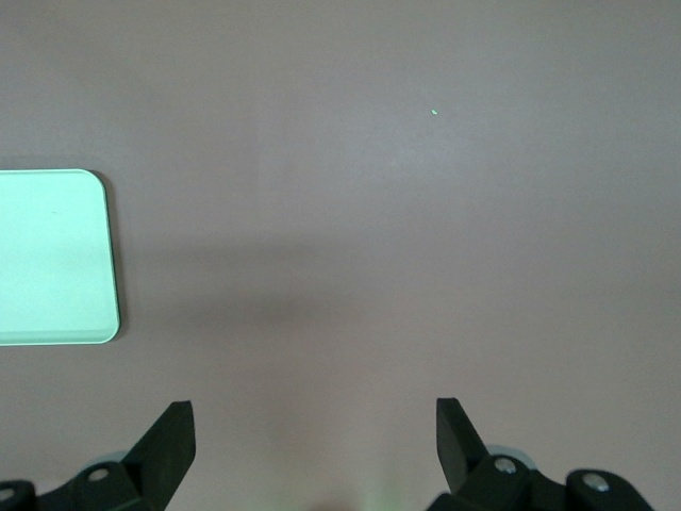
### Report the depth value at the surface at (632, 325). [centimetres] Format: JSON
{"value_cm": 64.0}

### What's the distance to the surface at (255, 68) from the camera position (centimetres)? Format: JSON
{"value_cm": 57.4}

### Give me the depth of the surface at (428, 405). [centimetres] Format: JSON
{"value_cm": 66.5}

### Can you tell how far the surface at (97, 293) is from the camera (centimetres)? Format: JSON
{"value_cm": 62.8}

